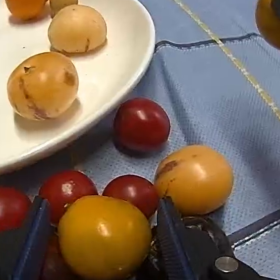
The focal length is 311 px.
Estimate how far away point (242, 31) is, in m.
0.278
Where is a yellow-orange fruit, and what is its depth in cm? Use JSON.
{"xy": [104, 227], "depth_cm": 10.7}
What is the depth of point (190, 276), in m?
0.073
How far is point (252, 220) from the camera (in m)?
0.152
